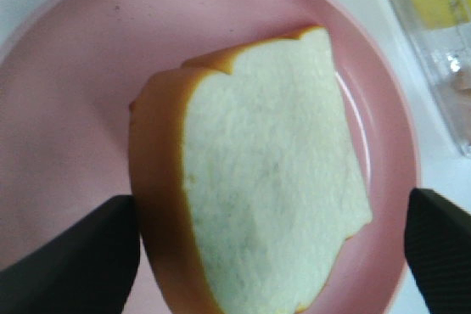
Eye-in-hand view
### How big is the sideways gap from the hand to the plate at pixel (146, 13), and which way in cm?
Left 5.4 cm.

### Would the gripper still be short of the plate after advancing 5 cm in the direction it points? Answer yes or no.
Yes.

